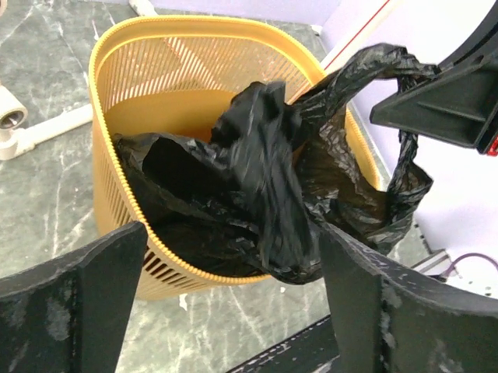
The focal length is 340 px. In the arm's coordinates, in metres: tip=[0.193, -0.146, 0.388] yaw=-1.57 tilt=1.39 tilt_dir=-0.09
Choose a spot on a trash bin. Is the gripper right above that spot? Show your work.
Trash bin: pixel (173, 62)
Spot straight below the gripper: (175, 269)
Offset right in the picture ≈ -0.015 m
Offset up in the picture ≈ 0.222 m
Picture right, in the arm's axes = (cos(yaw), sin(yaw)) = (cos(-1.57), sin(-1.57)) = (0.001, -1.000)
Picture up, in the arm's axes = (-sin(yaw), cos(yaw)) = (1.000, 0.001)
Move = offset right * picture right + offset up * picture up = -0.015 * (0.001, -1.000) + 0.222 * (1.000, 0.001) = (0.222, 0.015) m
Target = tip + move = (0.193, -0.146) + (0.222, 0.015) = (0.415, -0.131) m
Length of the move = sqrt(0.222^2 + 0.015^2) = 0.223 m
Lined up (within 0.02 m)? 0.223 >= 0.02, so no
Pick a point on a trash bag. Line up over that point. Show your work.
Trash bag: pixel (237, 206)
Spot straight below the gripper: (175, 269)
Offset right in the picture ≈ 0.037 m
Offset up in the picture ≈ 0.047 m
Picture right, in the arm's axes = (cos(yaw), sin(yaw)) = (cos(-1.57), sin(-1.57)) = (0.001, -1.000)
Picture up, in the arm's axes = (-sin(yaw), cos(yaw)) = (1.000, 0.001)
Move = offset right * picture right + offset up * picture up = 0.037 * (0.001, -1.000) + 0.047 * (1.000, 0.001) = (0.047, -0.037) m
Target = tip + move = (0.193, -0.146) + (0.047, -0.037) = (0.240, -0.183) m
Length of the move = sqrt(0.047^2 + (-0.037)^2) = 0.060 m
Lined up before moving (within 0.02 m)? 0.060 >= 0.02, so no
